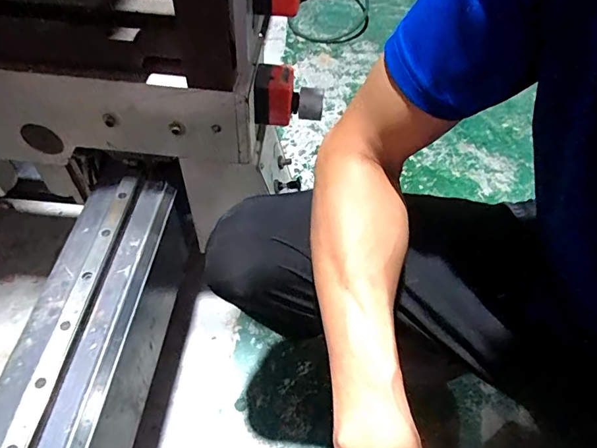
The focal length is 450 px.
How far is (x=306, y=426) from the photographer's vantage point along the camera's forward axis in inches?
26.57

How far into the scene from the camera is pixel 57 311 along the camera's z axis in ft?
1.646

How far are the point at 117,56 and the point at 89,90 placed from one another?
60mm

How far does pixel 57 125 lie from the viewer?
1.863 ft

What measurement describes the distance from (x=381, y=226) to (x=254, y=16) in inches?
10.28

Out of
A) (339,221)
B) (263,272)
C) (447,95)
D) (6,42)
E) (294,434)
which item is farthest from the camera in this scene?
(294,434)

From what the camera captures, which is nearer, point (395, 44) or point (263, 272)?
point (395, 44)

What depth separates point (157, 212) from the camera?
23.60 inches

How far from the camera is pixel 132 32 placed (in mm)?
475

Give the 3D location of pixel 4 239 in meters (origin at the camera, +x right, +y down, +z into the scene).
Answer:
(-0.564, 0.030, 0.868)

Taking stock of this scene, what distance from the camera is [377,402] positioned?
0.313 m

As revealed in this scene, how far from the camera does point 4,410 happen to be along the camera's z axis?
444 millimetres

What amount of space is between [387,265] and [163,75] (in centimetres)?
33.0

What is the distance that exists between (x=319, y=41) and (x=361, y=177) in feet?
3.803

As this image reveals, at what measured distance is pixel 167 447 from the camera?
0.648 meters

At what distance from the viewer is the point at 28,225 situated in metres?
0.880

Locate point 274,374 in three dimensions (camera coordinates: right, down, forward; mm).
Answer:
(-38, 240, 721)

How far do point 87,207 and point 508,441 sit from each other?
68.9cm

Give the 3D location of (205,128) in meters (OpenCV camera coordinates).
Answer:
(-0.112, -0.114, 0.544)

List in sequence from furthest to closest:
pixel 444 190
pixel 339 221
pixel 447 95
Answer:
pixel 444 190, pixel 339 221, pixel 447 95

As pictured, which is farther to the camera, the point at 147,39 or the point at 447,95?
the point at 147,39

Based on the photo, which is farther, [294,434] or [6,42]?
[294,434]

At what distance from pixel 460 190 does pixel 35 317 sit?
33.31 inches
